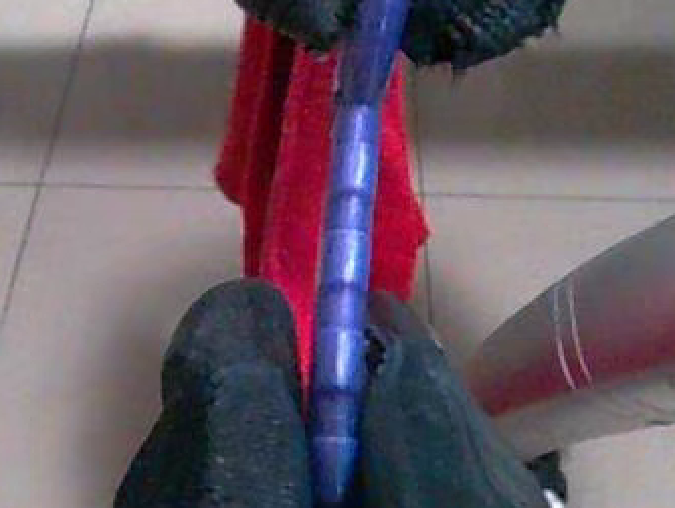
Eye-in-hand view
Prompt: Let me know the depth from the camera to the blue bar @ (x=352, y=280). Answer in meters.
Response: approx. 0.079 meters

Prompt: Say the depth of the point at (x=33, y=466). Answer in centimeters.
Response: approx. 85.9 centimeters

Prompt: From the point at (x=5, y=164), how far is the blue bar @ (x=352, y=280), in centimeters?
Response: approx. 112.3 centimeters

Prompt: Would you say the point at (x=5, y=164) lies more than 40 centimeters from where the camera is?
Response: yes

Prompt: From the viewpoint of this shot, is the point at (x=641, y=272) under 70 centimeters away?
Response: yes

